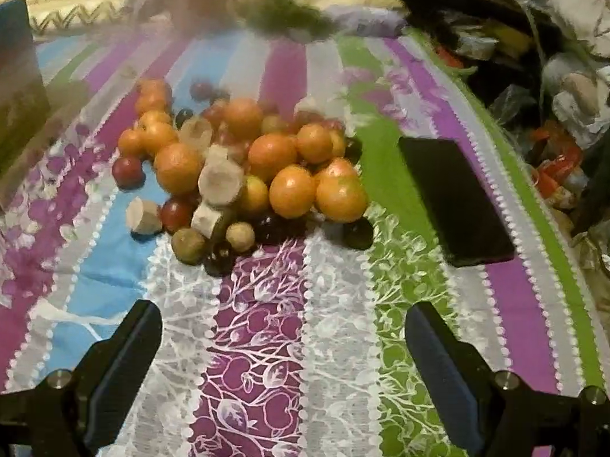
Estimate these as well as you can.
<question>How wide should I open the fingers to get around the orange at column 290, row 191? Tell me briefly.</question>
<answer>About 3.5 cm, judging by the image.</answer>
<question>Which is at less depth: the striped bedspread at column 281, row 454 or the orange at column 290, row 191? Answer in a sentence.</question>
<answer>The striped bedspread is closer to the camera.</answer>
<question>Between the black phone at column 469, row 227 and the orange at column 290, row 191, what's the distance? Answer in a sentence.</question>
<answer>It comes to 16.4 cm.</answer>
